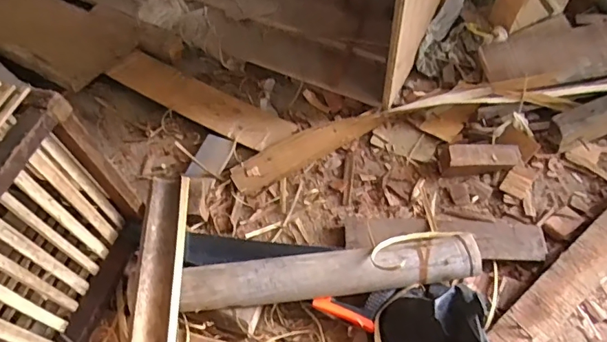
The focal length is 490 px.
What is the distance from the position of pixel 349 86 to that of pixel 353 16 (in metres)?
0.19

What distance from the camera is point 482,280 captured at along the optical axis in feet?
2.50

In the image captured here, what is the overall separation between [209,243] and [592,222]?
622mm

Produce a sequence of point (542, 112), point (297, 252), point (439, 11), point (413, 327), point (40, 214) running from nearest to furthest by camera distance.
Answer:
point (40, 214)
point (413, 327)
point (297, 252)
point (542, 112)
point (439, 11)

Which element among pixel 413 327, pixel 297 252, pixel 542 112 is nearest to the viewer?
pixel 413 327

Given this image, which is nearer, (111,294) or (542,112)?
(111,294)

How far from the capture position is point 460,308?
65.4cm

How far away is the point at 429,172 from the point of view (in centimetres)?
88.9

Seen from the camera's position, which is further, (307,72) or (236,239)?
(307,72)

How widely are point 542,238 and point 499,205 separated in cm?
8.8

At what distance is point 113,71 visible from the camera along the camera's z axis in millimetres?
1007

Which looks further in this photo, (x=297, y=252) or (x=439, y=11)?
(x=439, y=11)

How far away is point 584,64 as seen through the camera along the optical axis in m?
0.94

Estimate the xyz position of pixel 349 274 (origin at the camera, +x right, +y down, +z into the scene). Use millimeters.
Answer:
(67, 152, 714)

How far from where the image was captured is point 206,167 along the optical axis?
2.896 ft

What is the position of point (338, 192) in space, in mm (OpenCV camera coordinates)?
(63, 39, 877)

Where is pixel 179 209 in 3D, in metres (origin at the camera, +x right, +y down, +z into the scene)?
(-0.188, 0.059, 0.741)

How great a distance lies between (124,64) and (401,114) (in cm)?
58.1

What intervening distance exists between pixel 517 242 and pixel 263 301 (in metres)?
0.42

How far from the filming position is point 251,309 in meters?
0.73

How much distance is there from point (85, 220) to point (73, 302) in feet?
0.41

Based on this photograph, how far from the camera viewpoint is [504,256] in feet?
2.54

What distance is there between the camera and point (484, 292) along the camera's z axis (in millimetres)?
757
